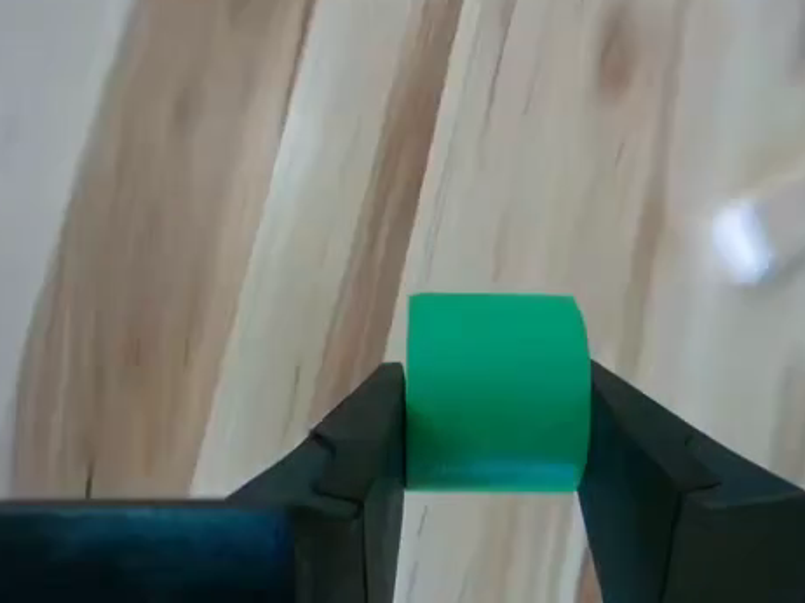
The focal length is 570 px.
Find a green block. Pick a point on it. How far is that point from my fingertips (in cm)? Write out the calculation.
Where the fingertips would meet: at (490, 393), depth: about 11.0 cm
Green block: at (497, 344), depth: about 9.5 cm
Ahead = object depth - fingertip depth = 9.5 - 11.0 = -1.5 cm
Right of the fingertips: about 0.0 cm
Down from the fingertips: about -1.1 cm
Distance = sqrt(ahead^2 + right^2 + down^2) = sqrt((-1.5)^2 + 0.0^2 + (-1.1)^2) = 1.9 cm
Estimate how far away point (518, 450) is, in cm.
9.2
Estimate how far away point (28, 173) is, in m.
0.132
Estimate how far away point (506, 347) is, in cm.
9.5
